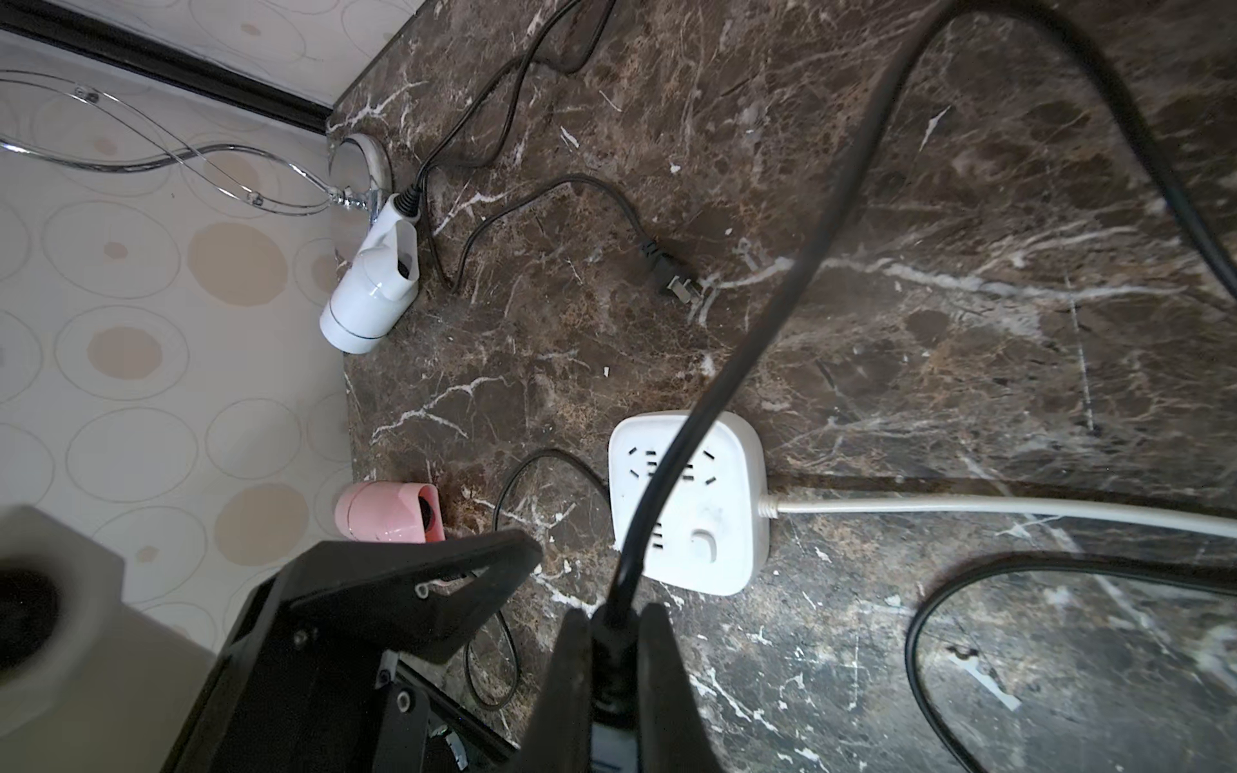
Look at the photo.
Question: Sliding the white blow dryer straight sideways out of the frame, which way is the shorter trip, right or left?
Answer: left

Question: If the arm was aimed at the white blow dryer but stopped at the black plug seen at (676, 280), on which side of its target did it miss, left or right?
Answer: right

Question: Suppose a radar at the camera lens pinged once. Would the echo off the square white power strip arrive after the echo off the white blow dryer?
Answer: no

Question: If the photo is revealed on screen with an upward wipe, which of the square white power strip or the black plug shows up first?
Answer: the square white power strip

